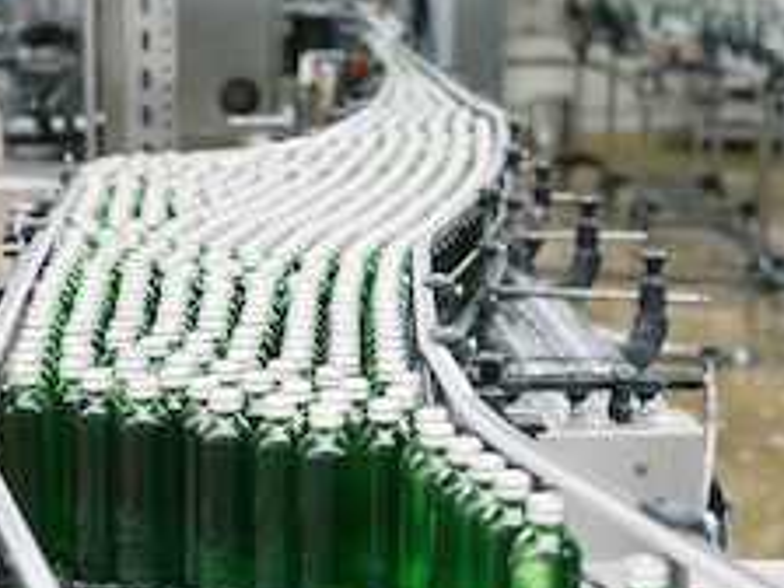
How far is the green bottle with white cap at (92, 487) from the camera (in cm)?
187.4
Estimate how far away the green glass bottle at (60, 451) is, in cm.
190.0
